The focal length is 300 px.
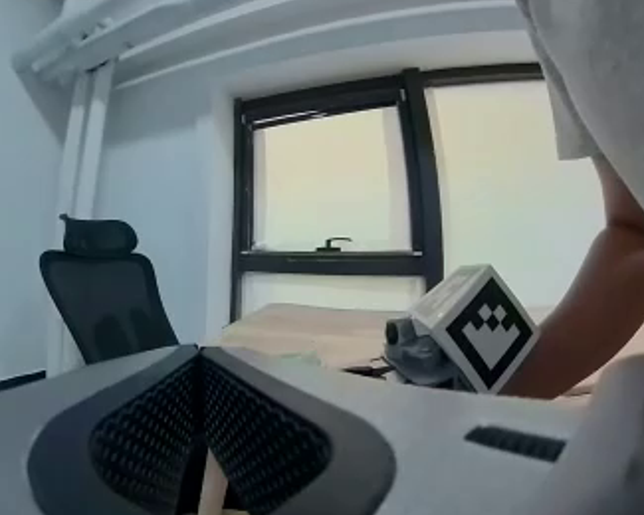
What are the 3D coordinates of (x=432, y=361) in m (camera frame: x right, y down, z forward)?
(0.077, 0.070, 0.215)

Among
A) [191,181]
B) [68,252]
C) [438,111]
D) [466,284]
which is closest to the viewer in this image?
[466,284]

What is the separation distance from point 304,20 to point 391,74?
50.0 cm

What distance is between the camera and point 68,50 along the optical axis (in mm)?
964

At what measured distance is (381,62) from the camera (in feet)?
4.183

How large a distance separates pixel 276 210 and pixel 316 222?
0.215 metres

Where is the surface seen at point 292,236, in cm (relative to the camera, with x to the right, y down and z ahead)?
(-14.5, -10.3, 154.1)

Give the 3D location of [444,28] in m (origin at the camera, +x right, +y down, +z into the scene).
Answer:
(0.586, -0.891, 1.086)

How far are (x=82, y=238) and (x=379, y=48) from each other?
1425mm

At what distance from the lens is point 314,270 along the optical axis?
1475 millimetres

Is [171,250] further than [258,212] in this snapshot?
No

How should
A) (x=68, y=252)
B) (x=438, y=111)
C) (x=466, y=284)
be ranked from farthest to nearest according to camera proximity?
(x=438, y=111)
(x=68, y=252)
(x=466, y=284)

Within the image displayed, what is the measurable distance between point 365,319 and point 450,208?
772 mm

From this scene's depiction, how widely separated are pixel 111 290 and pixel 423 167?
1.354m

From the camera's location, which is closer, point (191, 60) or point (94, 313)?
point (94, 313)

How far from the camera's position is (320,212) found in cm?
151.7

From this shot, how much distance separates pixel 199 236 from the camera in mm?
1236

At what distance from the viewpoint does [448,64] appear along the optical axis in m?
1.325

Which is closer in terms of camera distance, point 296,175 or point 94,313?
point 94,313

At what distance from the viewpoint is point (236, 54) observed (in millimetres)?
1216

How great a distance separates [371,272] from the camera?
4.729 feet

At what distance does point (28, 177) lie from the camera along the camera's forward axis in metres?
1.098

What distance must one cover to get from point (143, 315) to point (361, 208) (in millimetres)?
1075
